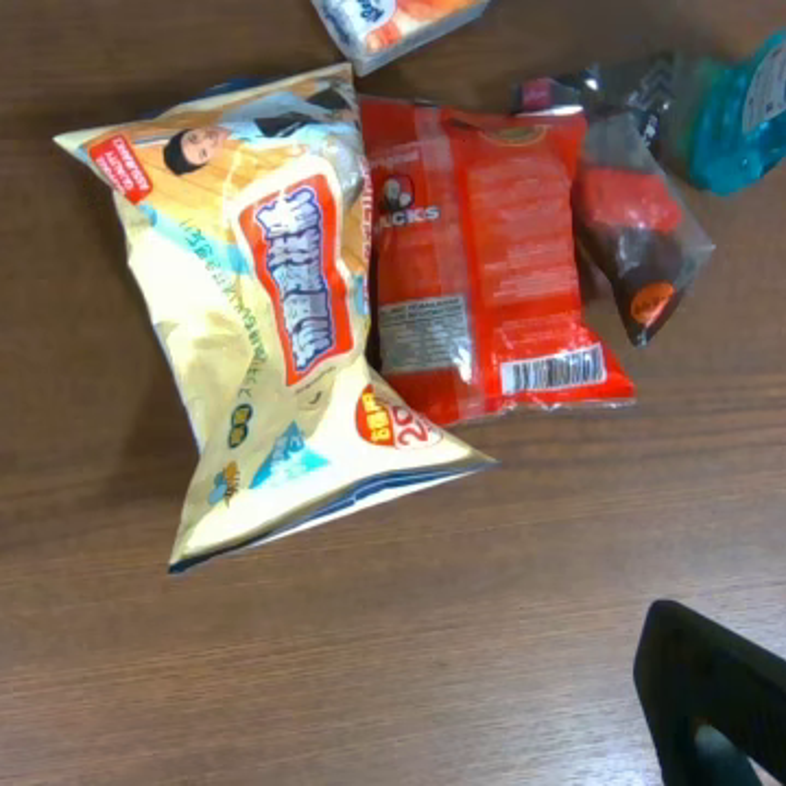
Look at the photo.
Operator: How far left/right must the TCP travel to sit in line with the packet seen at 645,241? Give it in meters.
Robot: 0.163 m right
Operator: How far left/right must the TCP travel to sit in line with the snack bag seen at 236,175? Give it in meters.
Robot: 0.023 m left
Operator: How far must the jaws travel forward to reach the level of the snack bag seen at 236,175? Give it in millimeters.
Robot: 223 mm
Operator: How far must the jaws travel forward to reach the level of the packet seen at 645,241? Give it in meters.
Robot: 0.257 m
